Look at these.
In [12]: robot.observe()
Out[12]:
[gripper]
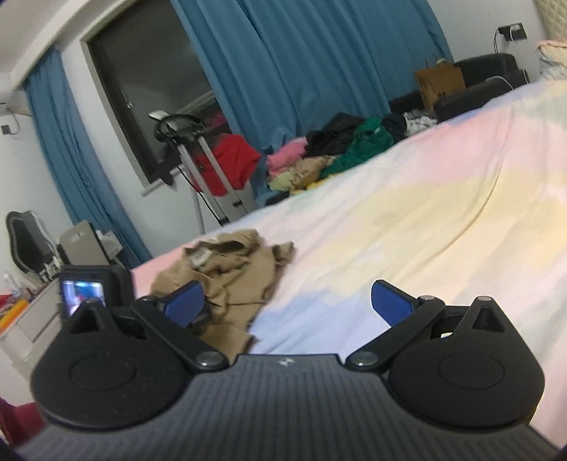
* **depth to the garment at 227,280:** 0.4 m
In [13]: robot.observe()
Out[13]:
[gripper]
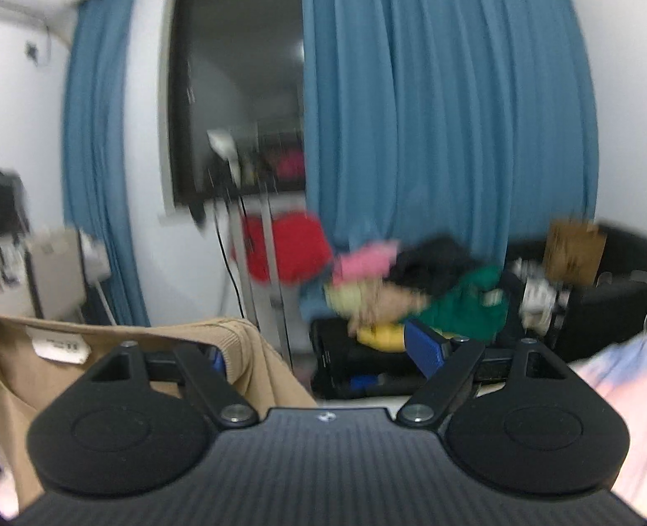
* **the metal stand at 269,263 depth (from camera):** 1.1 m
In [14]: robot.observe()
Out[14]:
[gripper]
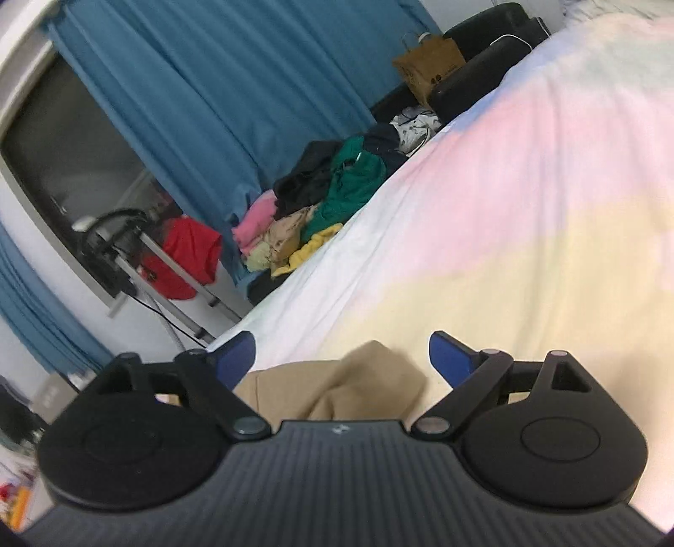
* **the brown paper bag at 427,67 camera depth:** 1.1 m
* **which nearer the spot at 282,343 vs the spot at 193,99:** The spot at 282,343
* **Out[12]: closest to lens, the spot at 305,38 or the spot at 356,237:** The spot at 356,237
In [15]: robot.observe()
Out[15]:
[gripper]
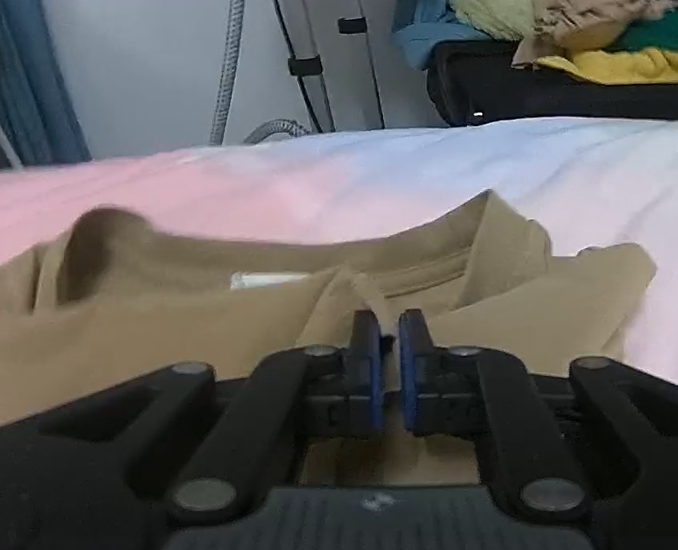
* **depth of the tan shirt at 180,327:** 0.2 m
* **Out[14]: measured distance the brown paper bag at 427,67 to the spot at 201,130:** 1.0 m
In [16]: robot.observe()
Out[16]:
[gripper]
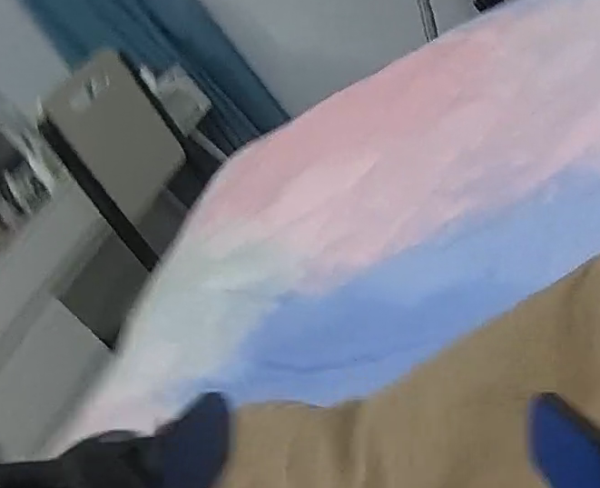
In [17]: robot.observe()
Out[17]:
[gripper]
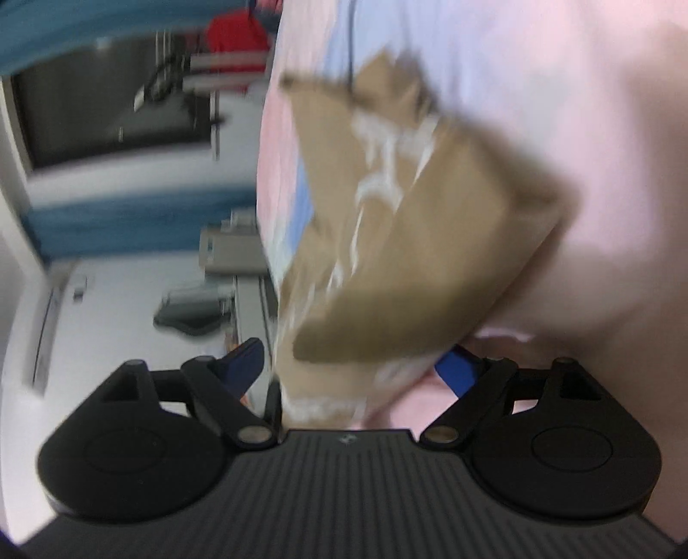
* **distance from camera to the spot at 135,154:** 1.6 m
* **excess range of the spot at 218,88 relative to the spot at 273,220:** 0.4 m
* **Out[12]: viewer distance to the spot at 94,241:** 1.3 m
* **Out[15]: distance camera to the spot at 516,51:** 0.9 m
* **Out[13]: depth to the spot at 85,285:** 1.1 m
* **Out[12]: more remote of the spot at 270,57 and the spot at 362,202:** The spot at 270,57
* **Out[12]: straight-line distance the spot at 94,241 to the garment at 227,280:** 1.4 m
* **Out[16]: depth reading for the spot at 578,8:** 0.5 m
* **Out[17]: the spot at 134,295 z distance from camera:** 1.8 m
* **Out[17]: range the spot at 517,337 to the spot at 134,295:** 2.2 m
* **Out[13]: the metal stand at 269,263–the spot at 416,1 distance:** 1.4 m
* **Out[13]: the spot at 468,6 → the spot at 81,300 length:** 2.3 m
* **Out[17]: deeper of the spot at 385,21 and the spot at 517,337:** The spot at 385,21
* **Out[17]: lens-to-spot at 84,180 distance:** 1.5 m
